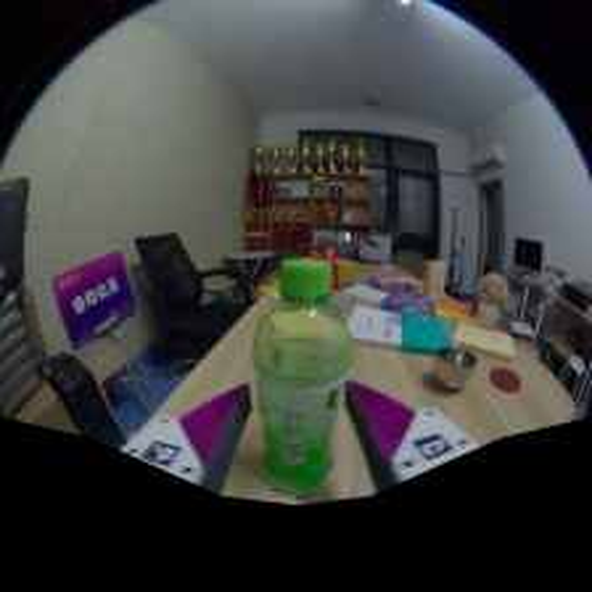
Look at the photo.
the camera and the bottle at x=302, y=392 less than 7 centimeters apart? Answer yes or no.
No.
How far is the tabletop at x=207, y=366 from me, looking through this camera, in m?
The depth is 0.375 meters.
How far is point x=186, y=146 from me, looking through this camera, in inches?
About 63.4 inches.
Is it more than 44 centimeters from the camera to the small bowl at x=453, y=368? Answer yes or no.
No.
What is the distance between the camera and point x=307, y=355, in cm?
I'd estimate 11.4 centimeters.
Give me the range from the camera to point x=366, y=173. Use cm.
Around 280.3 centimeters.
